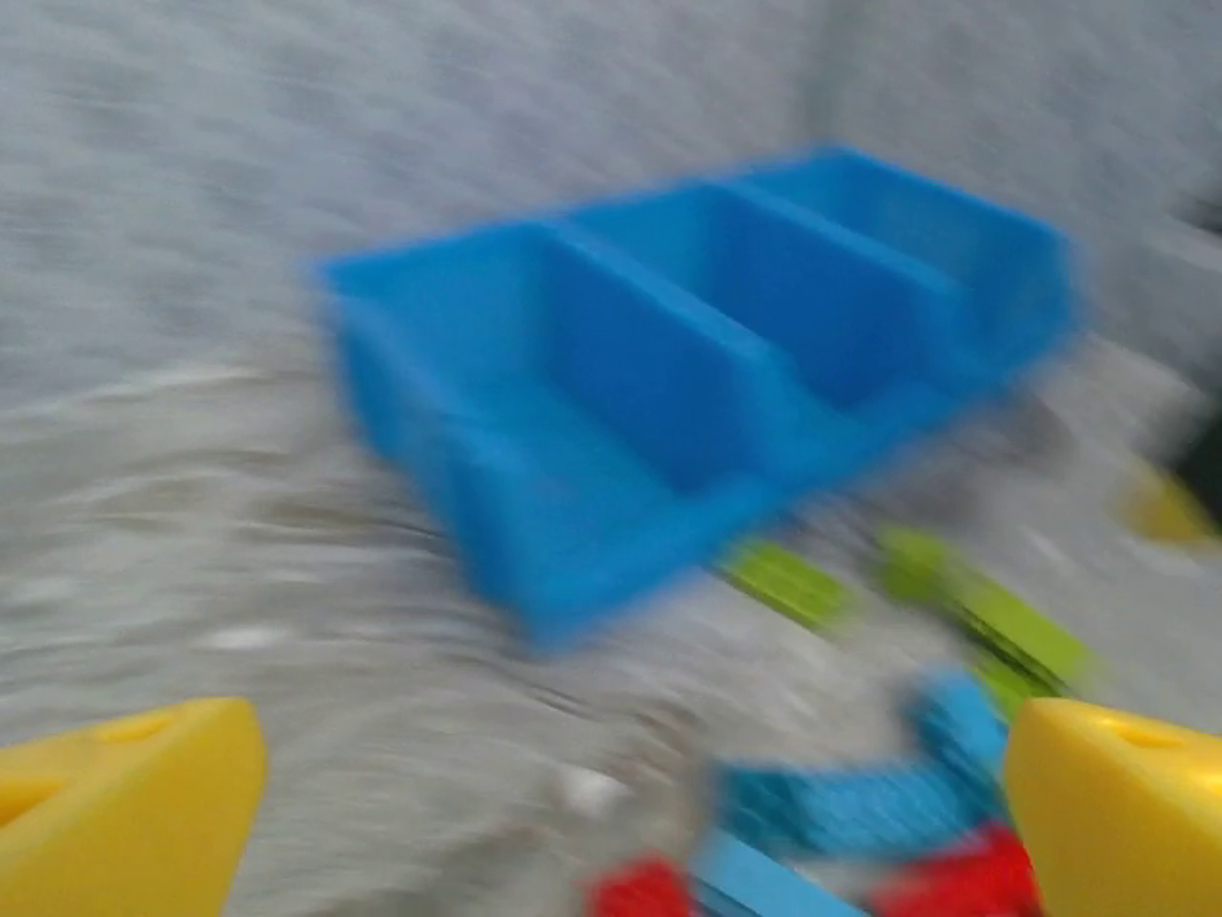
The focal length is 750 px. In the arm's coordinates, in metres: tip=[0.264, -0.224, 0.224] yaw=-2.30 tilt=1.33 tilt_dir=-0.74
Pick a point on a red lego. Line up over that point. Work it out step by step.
Red lego: at (986, 879)
Spot straight below the gripper: below the image
Offset right in the image ≈ 0.135 m
Offset up in the image ≈ 0.060 m
Image right, in the arm's axes = (cos(yaw), sin(yaw)) = (cos(-2.30), sin(-2.30)) = (-0.666, -0.746)
Image up, in the arm's axes = (-sin(yaw), cos(yaw)) = (0.746, -0.666)
Move = offset right * image right + offset up * image up = 0.135 * (-0.666, -0.746) + 0.060 * (0.746, -0.666) = (-0.045, -0.141) m
New position = tip + move = (0.264, -0.224) + (-0.045, -0.141) = (0.219, -0.365) m
Distance to move = sqrt((-0.045)^2 + (-0.141)^2) = 0.148 m
Already lined up (within 0.02 m)? 0.148 >= 0.02, so no
